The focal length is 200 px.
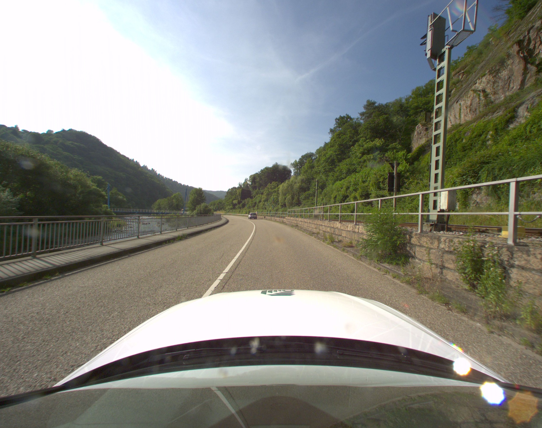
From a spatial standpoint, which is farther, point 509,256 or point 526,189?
point 526,189

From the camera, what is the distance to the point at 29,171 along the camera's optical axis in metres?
38.3

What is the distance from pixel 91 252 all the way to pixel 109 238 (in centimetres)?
233

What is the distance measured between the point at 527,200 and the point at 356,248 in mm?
9511

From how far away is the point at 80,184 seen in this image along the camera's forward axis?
54.0 metres

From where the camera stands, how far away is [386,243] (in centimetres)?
589

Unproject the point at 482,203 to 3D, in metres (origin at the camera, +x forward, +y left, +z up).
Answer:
(12.18, -12.47, 0.57)

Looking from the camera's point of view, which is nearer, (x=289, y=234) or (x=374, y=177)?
(x=289, y=234)

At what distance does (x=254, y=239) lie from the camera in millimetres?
12298

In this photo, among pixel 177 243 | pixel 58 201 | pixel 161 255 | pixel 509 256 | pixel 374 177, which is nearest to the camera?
pixel 509 256

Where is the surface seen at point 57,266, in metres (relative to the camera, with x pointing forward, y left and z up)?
(5.25, 5.62, -1.38)

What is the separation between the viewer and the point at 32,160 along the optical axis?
37.8 m

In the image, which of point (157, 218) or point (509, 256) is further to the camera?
point (157, 218)

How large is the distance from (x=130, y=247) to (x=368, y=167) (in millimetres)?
31484

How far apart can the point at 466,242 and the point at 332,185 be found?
1833 inches

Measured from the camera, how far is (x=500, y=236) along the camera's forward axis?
13.3 feet

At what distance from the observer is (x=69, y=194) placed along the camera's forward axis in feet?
158

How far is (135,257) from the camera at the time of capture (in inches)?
275

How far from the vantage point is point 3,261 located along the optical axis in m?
5.26

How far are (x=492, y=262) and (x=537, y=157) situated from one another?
39.3 ft

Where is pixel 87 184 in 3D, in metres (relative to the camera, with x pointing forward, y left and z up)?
(57.08, 52.63, 8.03)

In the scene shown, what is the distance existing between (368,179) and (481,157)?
15.8 metres

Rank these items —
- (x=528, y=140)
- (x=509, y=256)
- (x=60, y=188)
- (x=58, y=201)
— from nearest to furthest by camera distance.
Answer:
(x=509, y=256)
(x=528, y=140)
(x=60, y=188)
(x=58, y=201)
